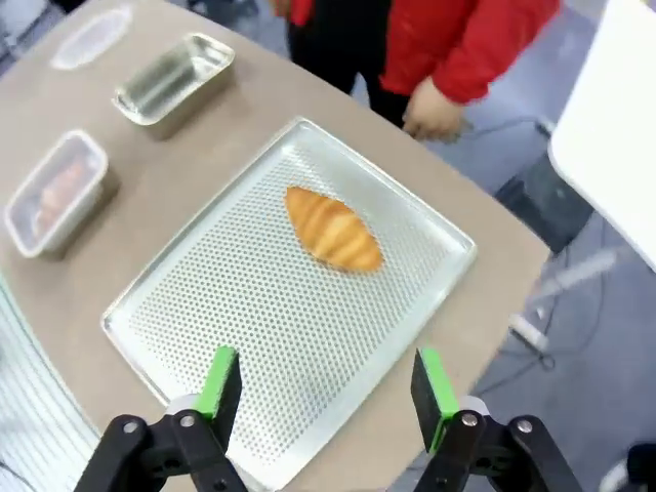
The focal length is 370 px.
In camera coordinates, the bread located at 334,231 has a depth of 42.1 centimetres.
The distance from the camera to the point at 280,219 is 47.7 centimetres.
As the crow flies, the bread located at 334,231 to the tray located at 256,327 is 14.7 centimetres.
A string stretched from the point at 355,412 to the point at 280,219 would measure 25.7 centimetres.
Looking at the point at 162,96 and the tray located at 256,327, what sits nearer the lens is the tray located at 256,327.
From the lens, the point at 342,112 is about 53.4 centimetres away.
